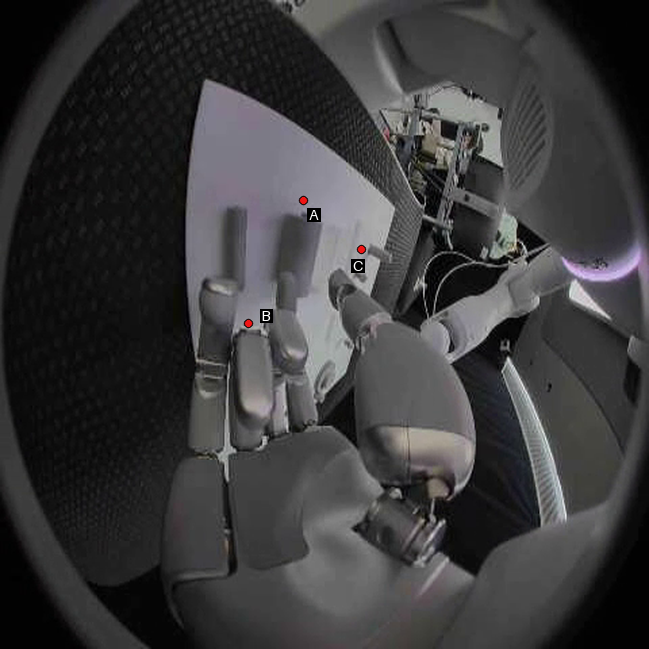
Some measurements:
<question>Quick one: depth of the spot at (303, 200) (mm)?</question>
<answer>161 mm</answer>
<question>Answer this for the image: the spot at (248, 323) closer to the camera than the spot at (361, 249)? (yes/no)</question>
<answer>yes</answer>
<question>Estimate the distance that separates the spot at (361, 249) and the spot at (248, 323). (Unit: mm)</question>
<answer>205 mm</answer>
